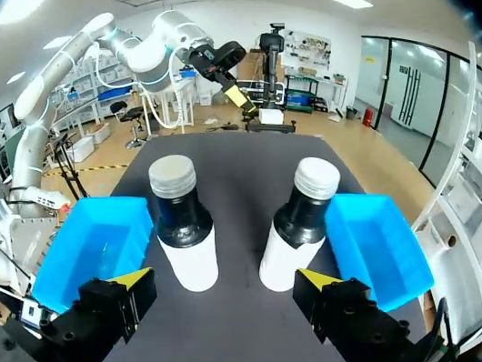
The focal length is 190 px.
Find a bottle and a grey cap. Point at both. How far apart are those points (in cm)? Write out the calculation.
Bottle: pixel (296, 235), depth ≈ 18.2 cm
Grey cap: pixel (172, 174), depth ≈ 14.8 cm
Gap across the image ≈ 12.5 cm
Depth gap = 18.2 − 14.8 = 3.4 cm
Distance = √(gap across the image² + depth gap²) = √(12.5² + 3.4²) = 13.0 cm
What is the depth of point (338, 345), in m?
0.06
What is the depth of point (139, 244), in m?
0.29
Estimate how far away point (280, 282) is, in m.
0.25
